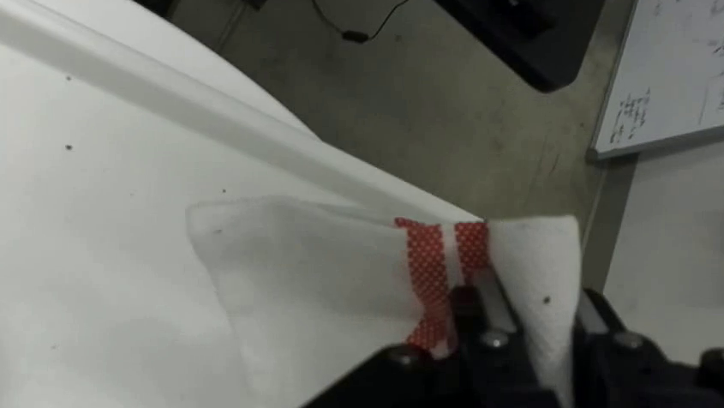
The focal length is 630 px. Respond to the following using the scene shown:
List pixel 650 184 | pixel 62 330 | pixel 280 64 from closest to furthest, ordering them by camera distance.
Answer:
pixel 62 330 < pixel 280 64 < pixel 650 184

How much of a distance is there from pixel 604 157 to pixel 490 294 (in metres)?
1.63

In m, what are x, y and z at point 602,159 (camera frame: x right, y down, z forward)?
(0.645, -0.121, 1.654)

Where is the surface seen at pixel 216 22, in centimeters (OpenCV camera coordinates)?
(-28.1, -35.1, 127.4)

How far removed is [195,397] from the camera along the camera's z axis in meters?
0.33

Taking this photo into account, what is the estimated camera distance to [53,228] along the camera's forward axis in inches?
12.67

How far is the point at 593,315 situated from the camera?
0.14 meters

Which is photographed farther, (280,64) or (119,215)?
(280,64)

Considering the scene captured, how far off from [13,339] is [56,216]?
62 millimetres

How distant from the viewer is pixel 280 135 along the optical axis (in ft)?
1.19

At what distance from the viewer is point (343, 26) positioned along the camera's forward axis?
4.595 feet

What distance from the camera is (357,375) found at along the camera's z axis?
113 millimetres

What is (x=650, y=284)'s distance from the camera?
1317 millimetres

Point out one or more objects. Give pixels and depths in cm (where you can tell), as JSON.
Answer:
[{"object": "towel", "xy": [319, 261]}, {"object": "tray", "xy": [28, 236], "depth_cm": 31.7}]

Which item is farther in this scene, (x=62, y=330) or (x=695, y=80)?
(x=695, y=80)

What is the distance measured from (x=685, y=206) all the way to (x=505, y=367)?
1.43 metres

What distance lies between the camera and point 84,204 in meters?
0.33

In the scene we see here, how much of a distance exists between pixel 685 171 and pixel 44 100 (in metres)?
1.42
